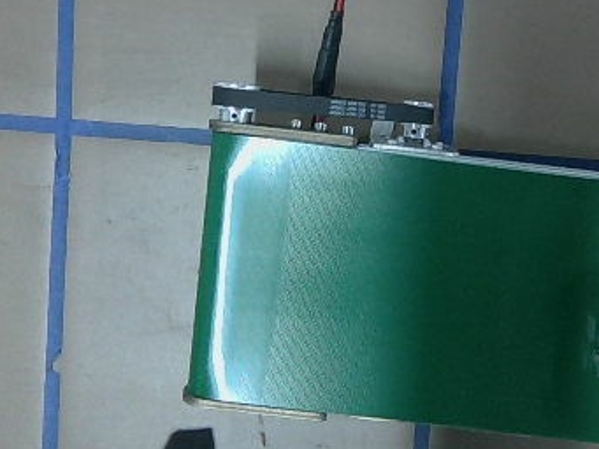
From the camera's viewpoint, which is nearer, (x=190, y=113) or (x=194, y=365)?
(x=194, y=365)

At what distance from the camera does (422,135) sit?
1.517ft

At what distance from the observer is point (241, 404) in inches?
18.42

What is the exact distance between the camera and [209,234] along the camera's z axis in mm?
455

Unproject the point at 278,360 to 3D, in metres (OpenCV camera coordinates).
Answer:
(-0.011, 0.074, 0.460)

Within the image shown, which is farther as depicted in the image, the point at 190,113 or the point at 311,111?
the point at 190,113

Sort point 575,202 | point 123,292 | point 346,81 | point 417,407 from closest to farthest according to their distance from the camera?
point 575,202 → point 417,407 → point 346,81 → point 123,292

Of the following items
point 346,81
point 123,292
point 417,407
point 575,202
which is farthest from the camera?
point 123,292

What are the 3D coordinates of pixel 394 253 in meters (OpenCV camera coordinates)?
(0.052, 0.016, 0.443)

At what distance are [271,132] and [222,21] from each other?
10.5cm

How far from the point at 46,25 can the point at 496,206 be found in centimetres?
29.8

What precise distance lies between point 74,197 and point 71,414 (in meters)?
0.144

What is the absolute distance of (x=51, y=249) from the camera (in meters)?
0.545

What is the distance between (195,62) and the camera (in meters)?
0.511

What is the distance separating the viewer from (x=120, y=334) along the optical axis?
1.805 feet

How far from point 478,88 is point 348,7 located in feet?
0.312

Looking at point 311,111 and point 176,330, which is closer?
point 311,111

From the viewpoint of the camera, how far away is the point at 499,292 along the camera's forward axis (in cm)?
44.0

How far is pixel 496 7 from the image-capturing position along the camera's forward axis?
1.584ft

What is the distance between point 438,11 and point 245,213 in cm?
17.3

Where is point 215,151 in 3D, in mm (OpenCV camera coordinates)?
(-45, -40, 447)

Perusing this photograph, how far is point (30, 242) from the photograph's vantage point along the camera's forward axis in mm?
545

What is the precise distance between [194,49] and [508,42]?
7.69 inches
